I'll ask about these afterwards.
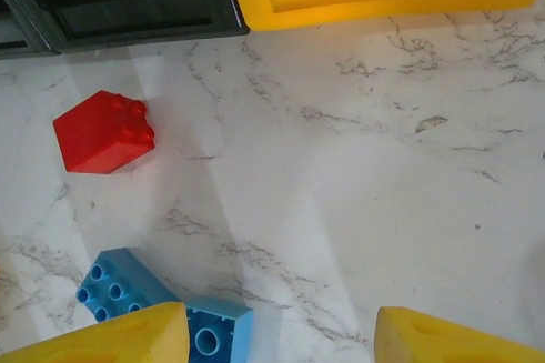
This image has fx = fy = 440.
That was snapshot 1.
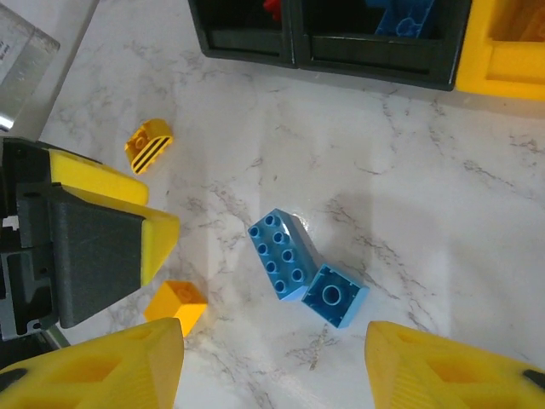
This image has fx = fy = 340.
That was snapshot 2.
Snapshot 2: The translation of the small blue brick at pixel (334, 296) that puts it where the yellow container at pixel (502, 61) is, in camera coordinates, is 8.5 cm to the right, 13.8 cm up and 4.2 cm back.
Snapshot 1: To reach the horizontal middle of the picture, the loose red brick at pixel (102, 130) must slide right.
